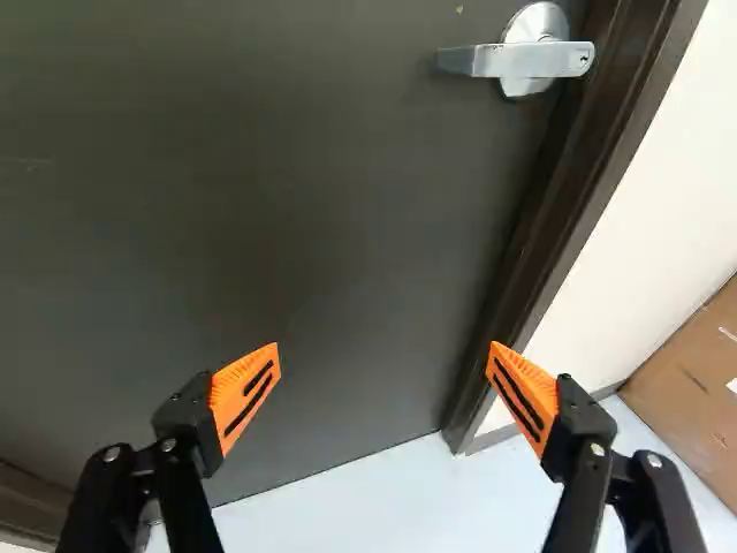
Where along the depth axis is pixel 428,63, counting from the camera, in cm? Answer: ~27.1 cm
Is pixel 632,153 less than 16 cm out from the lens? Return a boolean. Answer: False
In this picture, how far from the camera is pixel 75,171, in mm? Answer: ~245 mm
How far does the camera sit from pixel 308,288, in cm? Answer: ~40.5 cm
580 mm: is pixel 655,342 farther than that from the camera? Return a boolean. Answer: True
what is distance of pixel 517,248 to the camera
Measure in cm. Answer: ~44.9 cm
